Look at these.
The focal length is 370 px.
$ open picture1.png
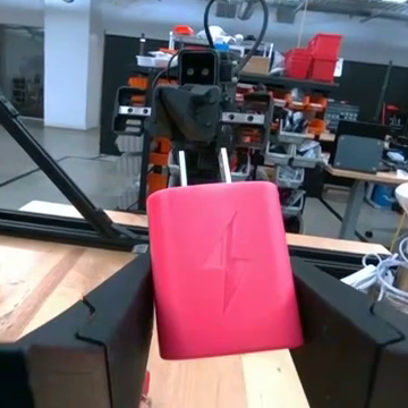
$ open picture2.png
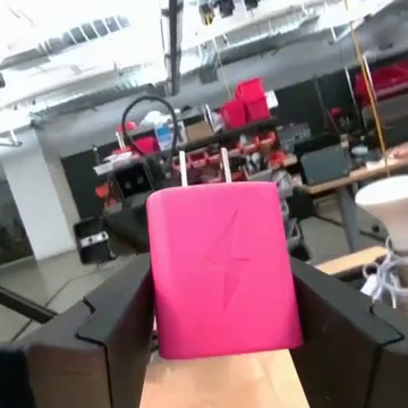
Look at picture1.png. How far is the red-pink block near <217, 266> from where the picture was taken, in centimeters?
8.5

